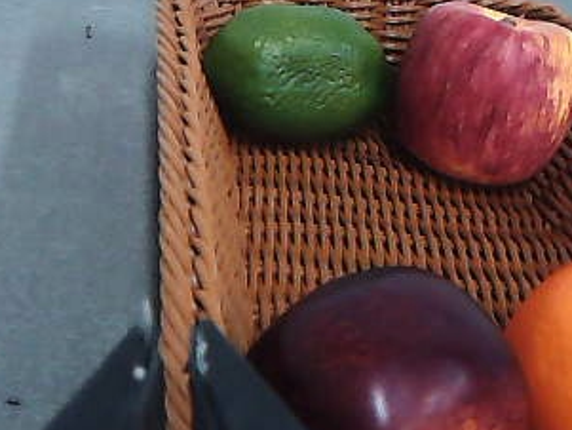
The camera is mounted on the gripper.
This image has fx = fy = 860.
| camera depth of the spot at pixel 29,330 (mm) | 279 |
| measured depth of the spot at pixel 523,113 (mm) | 341 |
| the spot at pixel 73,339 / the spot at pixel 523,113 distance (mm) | 188 |
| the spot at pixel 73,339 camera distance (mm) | 279 |
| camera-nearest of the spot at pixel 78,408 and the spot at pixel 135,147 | spot at pixel 78,408 |
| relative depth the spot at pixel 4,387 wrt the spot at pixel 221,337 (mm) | 137 |
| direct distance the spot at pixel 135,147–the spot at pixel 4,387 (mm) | 143 |
